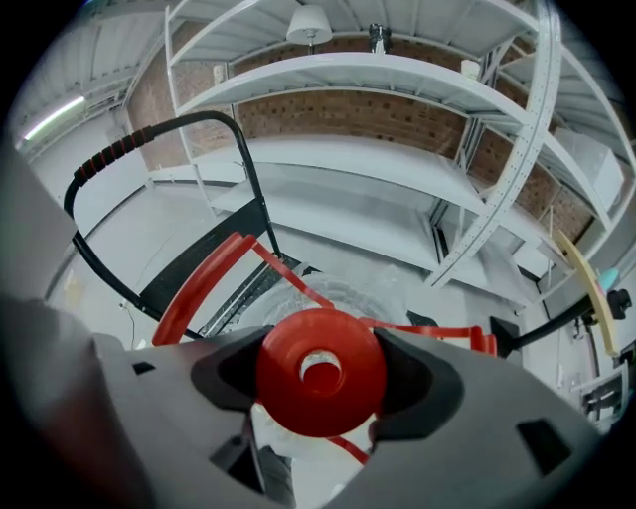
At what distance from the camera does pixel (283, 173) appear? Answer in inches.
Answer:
The depth is 56.2 inches.
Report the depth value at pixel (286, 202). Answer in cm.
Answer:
I'd estimate 116.8 centimeters.
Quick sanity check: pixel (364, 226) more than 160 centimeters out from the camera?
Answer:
Nope
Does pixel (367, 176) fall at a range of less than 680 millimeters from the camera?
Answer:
Nope
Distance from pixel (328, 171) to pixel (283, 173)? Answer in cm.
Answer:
Close to 50.0 centimeters.
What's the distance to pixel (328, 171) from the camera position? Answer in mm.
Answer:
Approximately 1257 millimeters.
